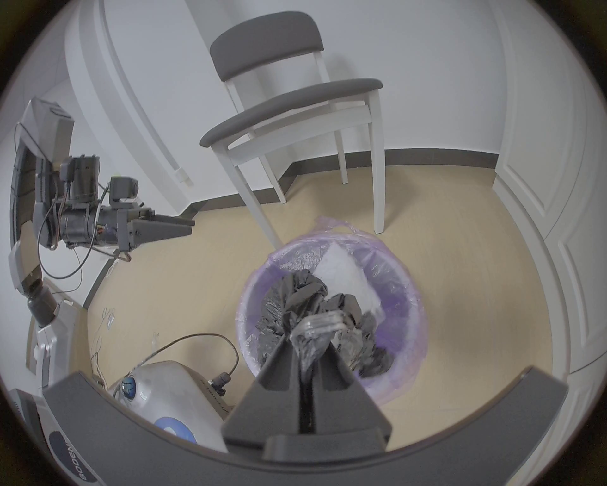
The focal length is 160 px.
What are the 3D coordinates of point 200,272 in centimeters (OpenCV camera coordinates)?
(-47.1, 13.6, 67.5)

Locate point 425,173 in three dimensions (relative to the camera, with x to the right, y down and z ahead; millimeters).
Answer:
(608, -344, 657)

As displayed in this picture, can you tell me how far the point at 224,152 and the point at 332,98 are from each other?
236mm

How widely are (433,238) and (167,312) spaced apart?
1087 mm

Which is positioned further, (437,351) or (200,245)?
(200,245)

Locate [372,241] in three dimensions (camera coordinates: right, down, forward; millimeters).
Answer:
(101, -2, 225)

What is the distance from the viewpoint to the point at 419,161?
0.699m

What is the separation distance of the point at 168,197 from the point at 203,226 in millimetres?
385

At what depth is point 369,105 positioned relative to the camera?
0.255 metres

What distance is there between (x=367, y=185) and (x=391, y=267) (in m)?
0.635

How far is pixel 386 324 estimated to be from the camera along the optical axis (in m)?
0.171

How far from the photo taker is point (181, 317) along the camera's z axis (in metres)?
0.536

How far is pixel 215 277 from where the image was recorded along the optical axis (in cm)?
62.7

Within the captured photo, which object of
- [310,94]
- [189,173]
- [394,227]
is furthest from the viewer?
[189,173]

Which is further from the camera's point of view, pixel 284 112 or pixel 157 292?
pixel 157 292

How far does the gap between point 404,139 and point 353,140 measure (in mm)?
265

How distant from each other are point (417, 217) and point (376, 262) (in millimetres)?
451

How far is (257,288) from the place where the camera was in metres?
0.240

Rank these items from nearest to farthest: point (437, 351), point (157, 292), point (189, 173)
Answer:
point (437, 351) → point (157, 292) → point (189, 173)

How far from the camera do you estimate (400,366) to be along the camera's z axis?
0.119m

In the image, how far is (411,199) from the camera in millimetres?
577

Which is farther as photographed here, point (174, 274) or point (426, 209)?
point (174, 274)

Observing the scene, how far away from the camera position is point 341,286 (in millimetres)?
131
